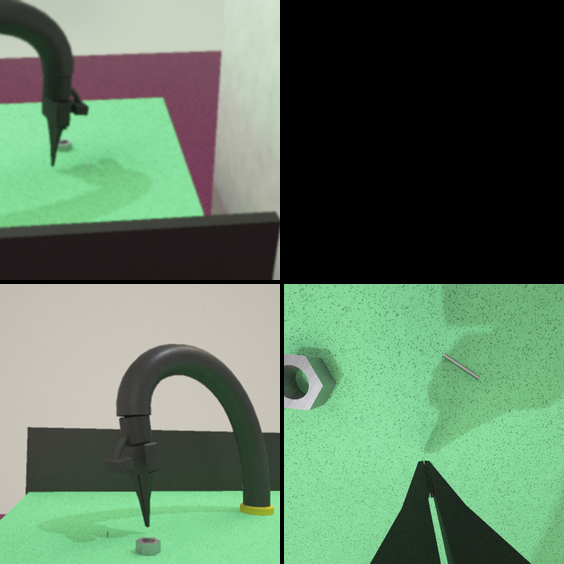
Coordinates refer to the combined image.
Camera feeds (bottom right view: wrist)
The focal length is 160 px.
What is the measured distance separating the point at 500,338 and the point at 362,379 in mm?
114

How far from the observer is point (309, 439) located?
0.461ft

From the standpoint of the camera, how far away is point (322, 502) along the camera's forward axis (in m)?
0.163

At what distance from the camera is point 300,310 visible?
0.107 m

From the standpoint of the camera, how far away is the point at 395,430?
0.142 m

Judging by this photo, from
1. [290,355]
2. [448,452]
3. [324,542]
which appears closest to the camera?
[290,355]

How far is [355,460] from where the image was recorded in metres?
0.150

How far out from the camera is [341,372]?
0.123 m

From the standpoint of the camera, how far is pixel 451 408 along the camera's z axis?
0.138 metres

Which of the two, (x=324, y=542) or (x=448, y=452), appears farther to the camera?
(x=324, y=542)

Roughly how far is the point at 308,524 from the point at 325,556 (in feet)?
0.159

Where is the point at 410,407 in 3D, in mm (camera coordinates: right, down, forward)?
(-12, -14, 136)

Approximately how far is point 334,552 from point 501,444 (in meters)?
0.217

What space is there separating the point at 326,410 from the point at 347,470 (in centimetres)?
6.1

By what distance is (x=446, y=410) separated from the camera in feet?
0.454

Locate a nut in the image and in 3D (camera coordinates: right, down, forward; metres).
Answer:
[287, 386], at (-0.106, -0.029, 0.115)

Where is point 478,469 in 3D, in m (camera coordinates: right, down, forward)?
(0.052, 0.042, 0.159)
